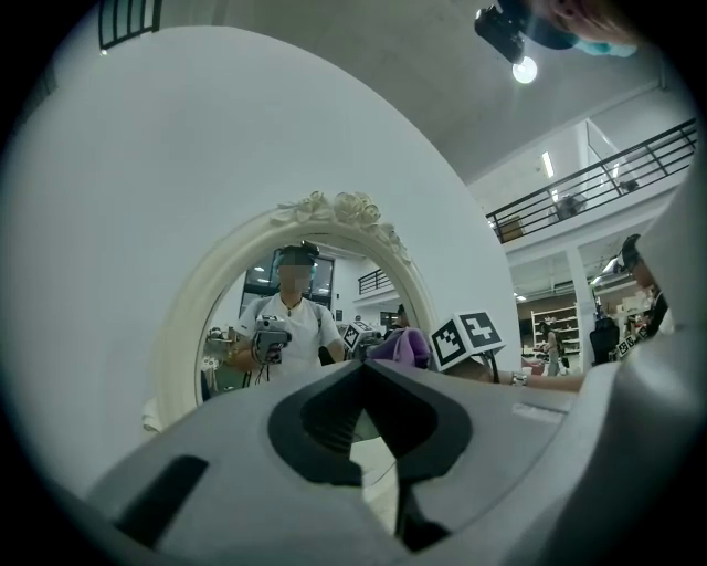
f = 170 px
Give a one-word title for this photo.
Reflection
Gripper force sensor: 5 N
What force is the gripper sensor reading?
5 N
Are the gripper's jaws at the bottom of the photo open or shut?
The gripper's jaws are open, with a gap between them.
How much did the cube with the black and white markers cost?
Can't tell from the photo.
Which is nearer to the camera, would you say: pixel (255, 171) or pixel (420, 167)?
pixel (255, 171)
